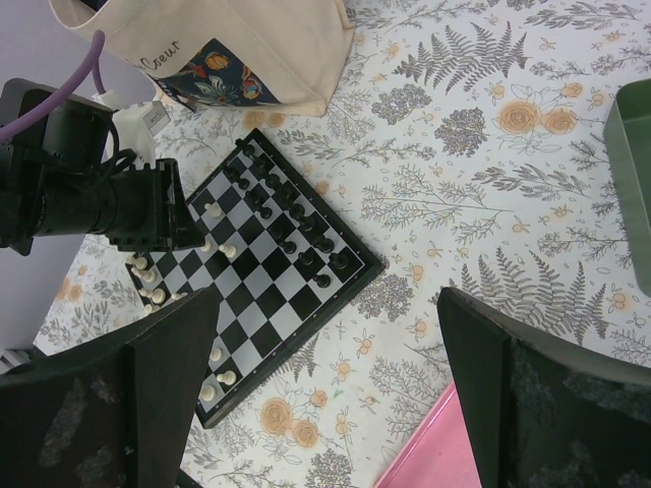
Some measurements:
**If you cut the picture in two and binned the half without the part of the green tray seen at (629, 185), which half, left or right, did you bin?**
Left.

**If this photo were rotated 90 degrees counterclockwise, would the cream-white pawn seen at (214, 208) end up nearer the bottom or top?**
Bottom.

